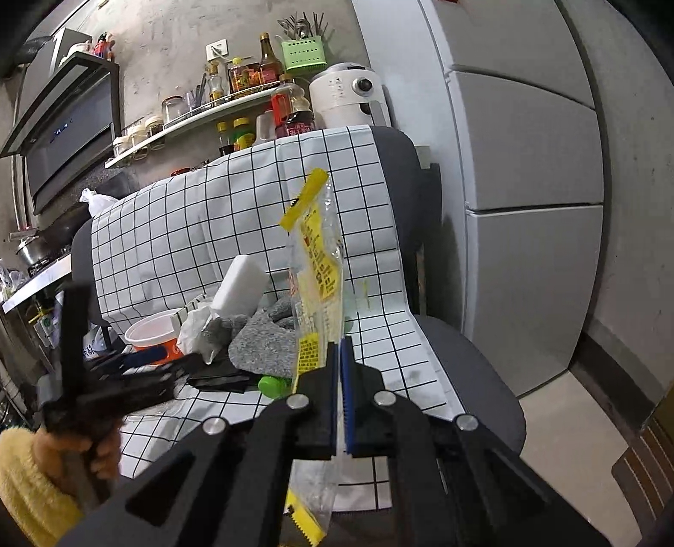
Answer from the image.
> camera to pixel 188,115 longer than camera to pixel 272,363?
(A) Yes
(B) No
A
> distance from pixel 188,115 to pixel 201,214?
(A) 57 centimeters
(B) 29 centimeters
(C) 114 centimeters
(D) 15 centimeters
A
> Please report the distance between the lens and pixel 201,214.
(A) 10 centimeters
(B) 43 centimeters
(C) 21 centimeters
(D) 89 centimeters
B
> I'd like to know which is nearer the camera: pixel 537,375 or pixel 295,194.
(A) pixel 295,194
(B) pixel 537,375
A
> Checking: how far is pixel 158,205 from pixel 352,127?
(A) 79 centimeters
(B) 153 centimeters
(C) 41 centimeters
C
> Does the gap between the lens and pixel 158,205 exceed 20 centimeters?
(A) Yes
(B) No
A
